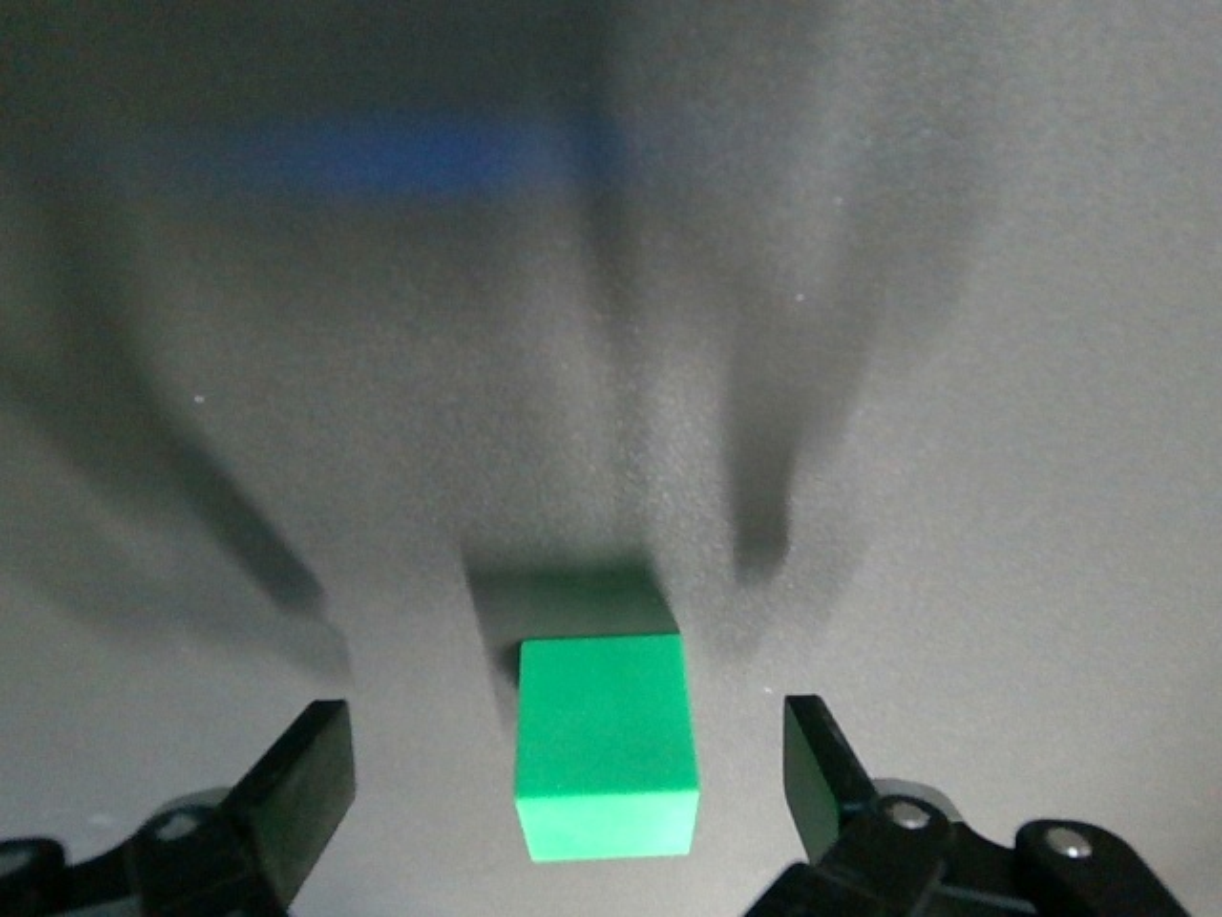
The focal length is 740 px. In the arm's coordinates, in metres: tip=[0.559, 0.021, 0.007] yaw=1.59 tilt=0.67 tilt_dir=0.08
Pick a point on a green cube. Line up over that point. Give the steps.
Green cube: pixel (608, 784)
Spot straight below the gripper: (570, 746)
Offset right in the picture ≈ 0.008 m
Offset up in the picture ≈ 0.020 m, ignoring height (the point only appears below the landing spot because of the viewpoint)
Picture right, in the arm's axes = (cos(yaw), sin(yaw)) = (cos(1.59), sin(1.59)) = (-0.019, 1.000)
Picture up, in the arm's axes = (-sin(yaw), cos(yaw)) = (-1.000, -0.019)
Move = offset right · picture right + offset up · picture up = 0.008 · (-0.019, 1.000) + 0.020 · (-1.000, -0.019) = (-0.020, 0.008) m
New position = tip + move = (0.559, 0.021) + (-0.020, 0.008) = (0.539, 0.029) m
Length of the move = √((-0.020)² + 0.008²) = 0.022 m
Lined up already (within 0.02 m)? 0.022 ≥ 0.02, so no
